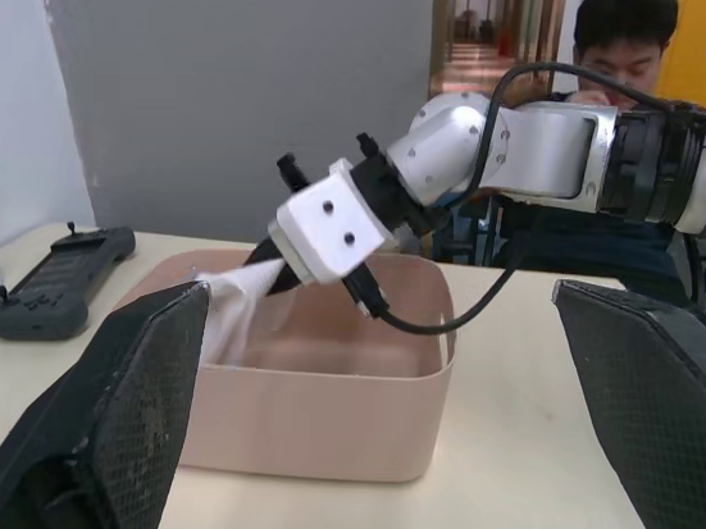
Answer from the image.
1. How much depth separates point <126, 273> from the person at <620, 44> in millimetres? A rough figure will do.
291 mm
2. Tell me which of point <677, 364> and point <283, 268> is more distant from the lens.
point <283, 268>
3. What's the depth of point <104, 299> in this frame in millimetres? A rough figure will do.
551 mm
4. From the camera, how far is point <624, 137> in millimetres? A rough figure will do.
270 mm
5. distance the person at <620, 44> and point <638, 55>
[millimetres] A rough figure will do.
38 mm
6. Please verify whether the lens is less than 600 mm from point <515, 423>. True or false?
true
7. What's the depth to point <638, 55> in millimetres? A rough figure will do.
899 mm
